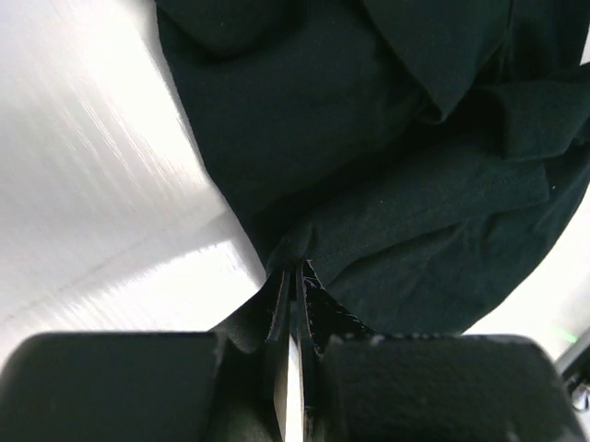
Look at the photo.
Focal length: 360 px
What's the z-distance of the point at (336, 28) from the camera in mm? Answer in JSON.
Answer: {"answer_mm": 128}
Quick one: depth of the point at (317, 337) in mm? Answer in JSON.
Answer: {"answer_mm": 74}
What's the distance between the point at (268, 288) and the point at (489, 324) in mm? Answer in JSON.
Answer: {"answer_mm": 286}
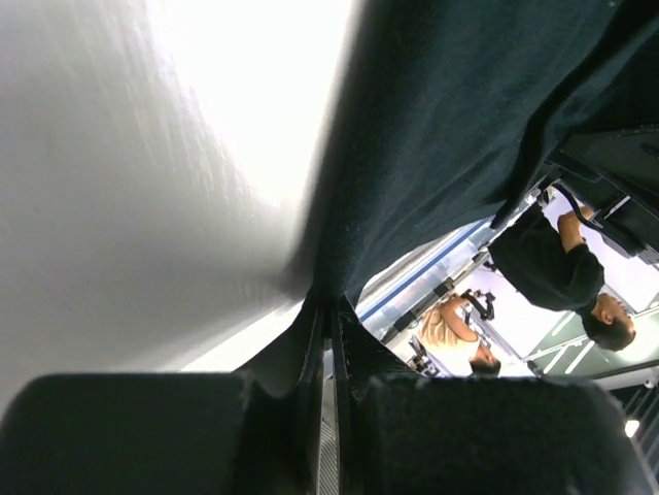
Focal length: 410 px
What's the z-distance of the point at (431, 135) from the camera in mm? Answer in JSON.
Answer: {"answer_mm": 105}
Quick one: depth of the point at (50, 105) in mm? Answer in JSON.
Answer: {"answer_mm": 37}
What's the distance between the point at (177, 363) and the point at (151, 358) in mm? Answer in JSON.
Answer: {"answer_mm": 20}
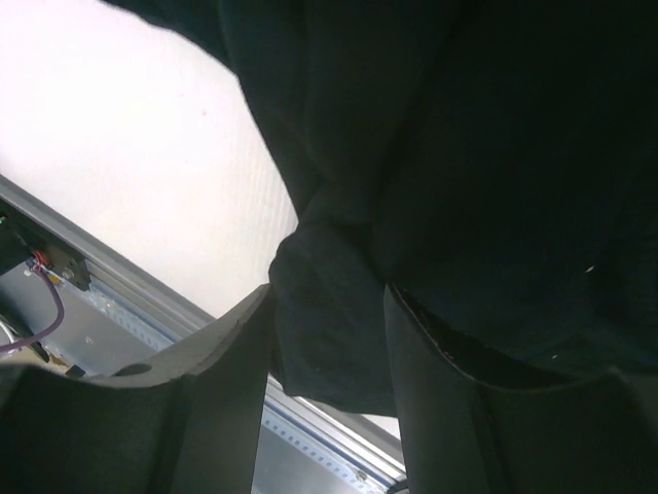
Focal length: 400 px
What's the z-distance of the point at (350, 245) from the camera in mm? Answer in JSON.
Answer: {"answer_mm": 158}
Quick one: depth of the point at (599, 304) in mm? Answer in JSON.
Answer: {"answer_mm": 138}
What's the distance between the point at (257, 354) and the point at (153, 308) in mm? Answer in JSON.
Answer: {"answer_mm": 357}
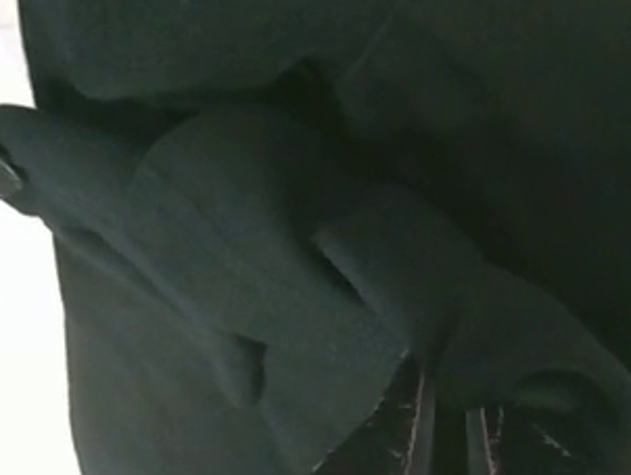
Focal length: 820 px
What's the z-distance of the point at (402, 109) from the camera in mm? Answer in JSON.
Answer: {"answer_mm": 171}
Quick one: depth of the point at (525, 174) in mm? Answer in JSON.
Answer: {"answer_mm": 159}
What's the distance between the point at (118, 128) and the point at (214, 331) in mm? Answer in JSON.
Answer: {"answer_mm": 62}
